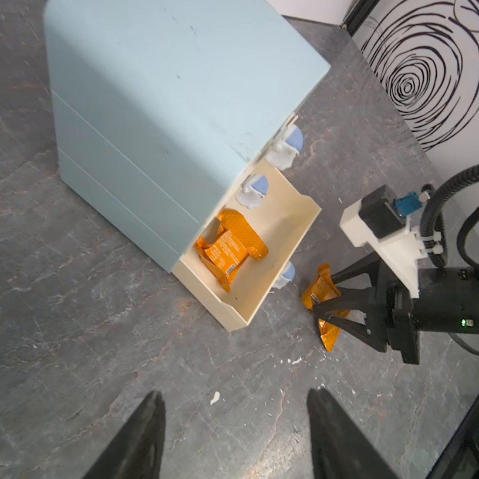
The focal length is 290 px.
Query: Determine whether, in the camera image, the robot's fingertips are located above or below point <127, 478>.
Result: Above
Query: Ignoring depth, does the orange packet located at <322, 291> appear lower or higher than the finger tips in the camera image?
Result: Higher
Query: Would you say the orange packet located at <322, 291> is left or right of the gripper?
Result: Right
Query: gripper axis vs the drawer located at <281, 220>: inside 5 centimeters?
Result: No
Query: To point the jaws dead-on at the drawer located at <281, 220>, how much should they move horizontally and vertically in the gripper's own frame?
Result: Right by 59 millimeters and down by 66 millimeters
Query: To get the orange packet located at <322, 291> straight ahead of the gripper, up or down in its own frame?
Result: Down
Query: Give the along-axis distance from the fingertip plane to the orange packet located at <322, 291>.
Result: Approximately 222 millimeters
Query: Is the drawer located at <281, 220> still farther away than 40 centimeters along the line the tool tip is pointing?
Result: No
